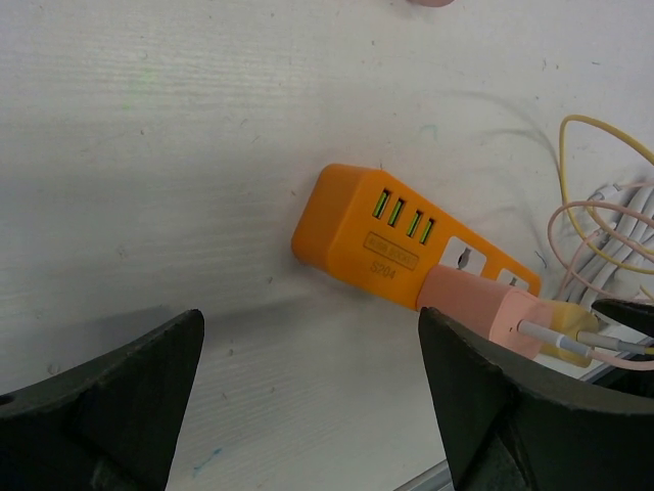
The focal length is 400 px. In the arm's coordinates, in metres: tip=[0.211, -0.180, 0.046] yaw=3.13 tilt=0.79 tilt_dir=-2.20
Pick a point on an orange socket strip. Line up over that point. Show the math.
Orange socket strip: pixel (366, 230)
Going straight down, the gripper lands at: (270, 286)
Offset right in the image ≈ 0.031 m
Offset up in the image ≈ 0.028 m
Image right, in the arm's axes = (cos(yaw), sin(yaw)) = (cos(3.13), sin(3.13)) = (-1.000, 0.012)
Image up, in the arm's axes = (-sin(yaw), cos(yaw)) = (-0.012, -1.000)
Move = offset right * image right + offset up * image up = 0.031 * (-1.000, 0.012) + 0.028 * (-0.012, -1.000) = (-0.031, -0.028) m
Goal = tip + move = (0.211, -0.180) + (-0.031, -0.028) = (0.180, -0.208) m
Length of the move = sqrt((-0.031)^2 + (-0.028)^2) = 0.042 m
Lined up before moving (within 0.02 m)? 0.042 >= 0.02, so no
